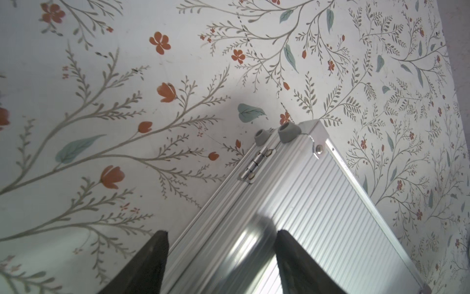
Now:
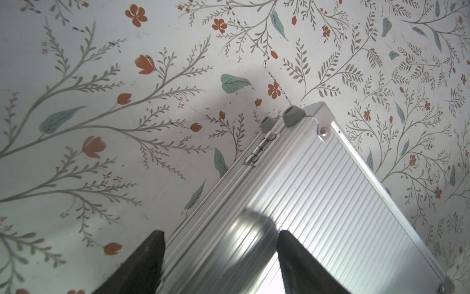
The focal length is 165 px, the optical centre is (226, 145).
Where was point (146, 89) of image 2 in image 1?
[167, 117]
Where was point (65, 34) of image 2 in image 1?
[88, 59]
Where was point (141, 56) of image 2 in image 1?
[163, 84]
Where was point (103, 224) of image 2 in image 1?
[118, 258]
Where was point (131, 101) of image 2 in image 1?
[152, 129]
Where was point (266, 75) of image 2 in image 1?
[279, 105]
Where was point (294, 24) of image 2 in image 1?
[304, 58]
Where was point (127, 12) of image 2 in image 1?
[151, 39]
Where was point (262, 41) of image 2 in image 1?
[276, 73]
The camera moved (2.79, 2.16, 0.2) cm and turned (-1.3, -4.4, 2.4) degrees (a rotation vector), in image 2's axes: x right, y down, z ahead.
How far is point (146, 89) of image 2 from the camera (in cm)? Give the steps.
Match in image 1: (167, 117)
Lens distortion: small
Corrected for the turn = (167, 117) rotated by (1.3, 4.4, -2.4) degrees = (180, 116)
Disparity in x = 180 - 146 = 34 px
Pixels from centre = 180 - 226 = -46 px
Depth = (focal length * move right - pixels from centre * move ahead) / disparity = (165 * 2.79 - (-46) * 0.2) / 34 = (460.35 - (-9.2)) / 34 = 469.55 / 34 = 13.8 cm
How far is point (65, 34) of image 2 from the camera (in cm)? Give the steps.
Match in image 1: (88, 59)
Lens distortion: small, but non-square pixels can throw off triangulation
Depth by eye ≈ 12.5 cm
